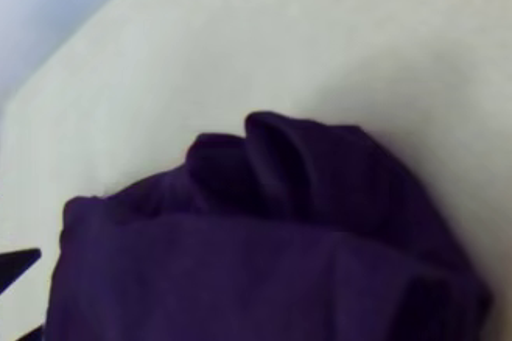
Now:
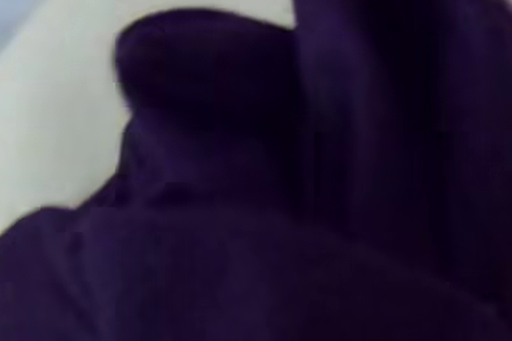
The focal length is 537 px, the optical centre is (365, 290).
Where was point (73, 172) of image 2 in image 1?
[122, 148]
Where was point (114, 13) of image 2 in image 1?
[148, 35]
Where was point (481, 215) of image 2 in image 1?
[287, 153]
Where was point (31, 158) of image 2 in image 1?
[89, 138]
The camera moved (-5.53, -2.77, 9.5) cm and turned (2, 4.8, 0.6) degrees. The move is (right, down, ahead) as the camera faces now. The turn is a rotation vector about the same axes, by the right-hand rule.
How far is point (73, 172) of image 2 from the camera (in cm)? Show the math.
Match in image 1: (122, 148)
Lens distortion: too large to triangulate
Estimated depth: about 23.3 cm
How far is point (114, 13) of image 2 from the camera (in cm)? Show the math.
Match in image 1: (148, 35)
Lens distortion: too large to triangulate
Estimated depth: about 21.7 cm
